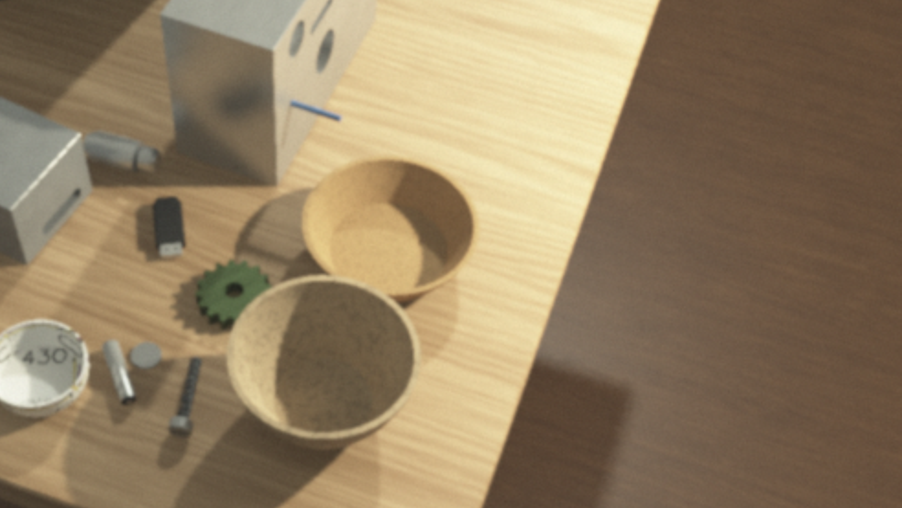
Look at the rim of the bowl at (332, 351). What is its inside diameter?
0.106 meters
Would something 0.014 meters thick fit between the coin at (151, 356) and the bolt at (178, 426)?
yes
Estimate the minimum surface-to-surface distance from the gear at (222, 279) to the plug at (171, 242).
0.024 meters
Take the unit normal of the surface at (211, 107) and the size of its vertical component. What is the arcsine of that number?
0°
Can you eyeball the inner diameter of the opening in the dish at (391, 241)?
0.109 meters
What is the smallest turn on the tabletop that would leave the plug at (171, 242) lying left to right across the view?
79°
